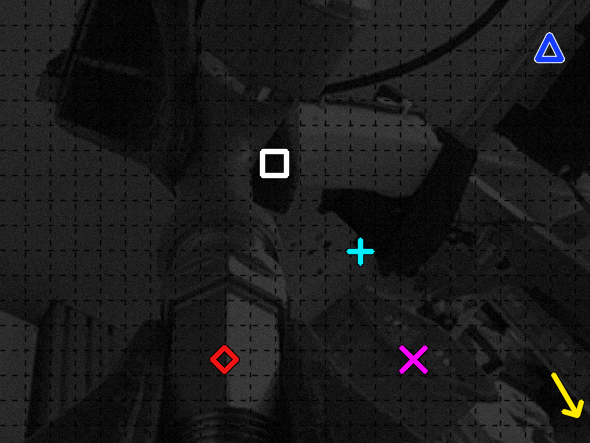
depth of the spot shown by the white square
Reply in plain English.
From where the picture was taken, the spot shown by the white square is about 0.195 m away.
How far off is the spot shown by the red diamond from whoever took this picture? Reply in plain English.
In this image, the depth of the spot shown by the red diamond is roughly 0.118 m.
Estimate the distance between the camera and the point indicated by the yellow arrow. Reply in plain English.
The depth of the point indicated by the yellow arrow is 3.814 m.
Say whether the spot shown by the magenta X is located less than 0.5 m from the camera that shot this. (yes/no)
no
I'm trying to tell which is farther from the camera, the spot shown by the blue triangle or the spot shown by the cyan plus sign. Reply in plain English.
Of the spot shown by the blue triangle and the spot shown by the cyan plus sign, the more remote from the camera is the spot shown by the blue triangle.
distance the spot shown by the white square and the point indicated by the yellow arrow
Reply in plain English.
In the real scene, the spot shown by the white square and the point indicated by the yellow arrow are separated by 4.031 m, point to point.
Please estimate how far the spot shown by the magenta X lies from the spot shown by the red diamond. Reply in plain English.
Taking depth into account, the spot shown by the magenta X and the spot shown by the red diamond are 0.868 m apart.
